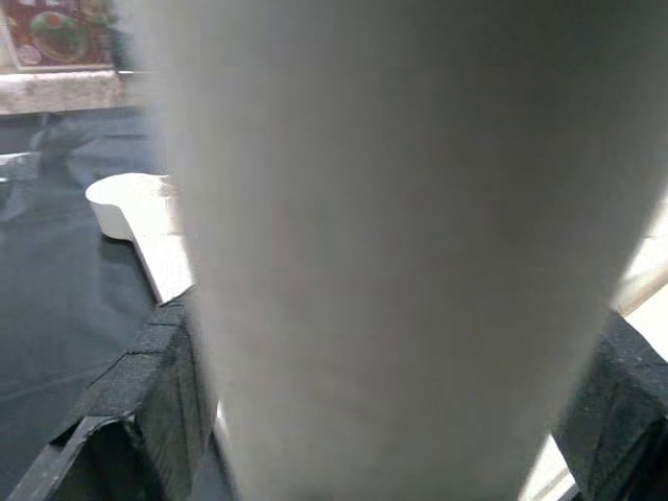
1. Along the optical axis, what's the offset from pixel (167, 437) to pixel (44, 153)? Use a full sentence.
The front-to-back separation from pixel (167, 437) back to pixel (44, 153) is 18.5 in.
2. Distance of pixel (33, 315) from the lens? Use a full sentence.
The estimated depth of pixel (33, 315) from the camera is 11.4 in.
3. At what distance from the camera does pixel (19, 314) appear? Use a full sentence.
The range from the camera to pixel (19, 314) is 11.4 in.
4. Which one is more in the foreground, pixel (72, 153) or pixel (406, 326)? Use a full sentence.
Weighing pixel (72, 153) against pixel (406, 326) for camera distance, the nearer is pixel (406, 326).
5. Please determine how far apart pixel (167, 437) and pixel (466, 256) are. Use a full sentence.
The distance separating pixel (167, 437) and pixel (466, 256) is roughly 2.2 in.
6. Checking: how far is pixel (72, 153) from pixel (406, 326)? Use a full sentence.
The straight-line distance between pixel (72, 153) and pixel (406, 326) is 23.8 in.
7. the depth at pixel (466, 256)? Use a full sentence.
The range from the camera to pixel (466, 256) is 1.8 in.
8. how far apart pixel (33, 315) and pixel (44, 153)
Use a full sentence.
Pixel (33, 315) and pixel (44, 153) sit about 13.3 in from each other.
